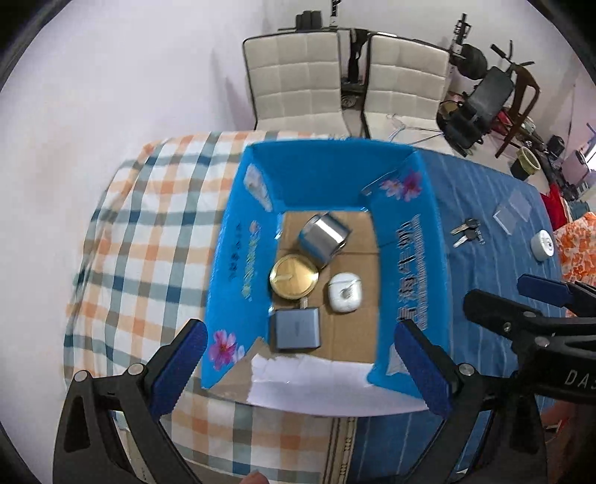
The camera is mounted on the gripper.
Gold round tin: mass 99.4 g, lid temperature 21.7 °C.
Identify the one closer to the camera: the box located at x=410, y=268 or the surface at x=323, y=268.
The box located at x=410, y=268.

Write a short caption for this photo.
A gripper reaches toward an open blue box holding a few small items on a cloth-covered table.

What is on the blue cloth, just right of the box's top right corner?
a bunch of keys

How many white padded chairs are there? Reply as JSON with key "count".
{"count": 2}

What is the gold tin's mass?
99.4 g

